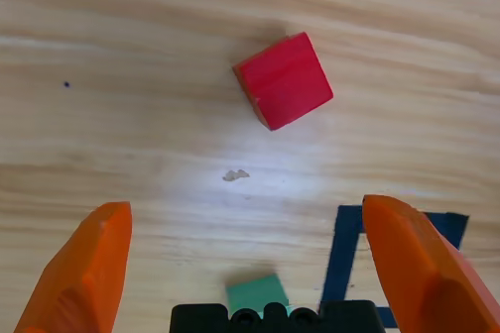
The red cube at (285, 80): how wide?
1) 27 millimetres 2) 43 millimetres
2
What's the depth of the green cube at (257, 293) in this frame?
1) 1063 millimetres 2) 281 millimetres 3) 547 millimetres
2
In three-dimensional space, how far apart are the red cube at (285, 80) and the black tape square at (344, 253)?
1) 145 millimetres 2) 245 millimetres 3) 86 millimetres 4) 413 millimetres
1
In this picture, how far from the camera is the black tape square at (344, 253)?
1) 93 millimetres 2) 292 millimetres 3) 165 millimetres
2
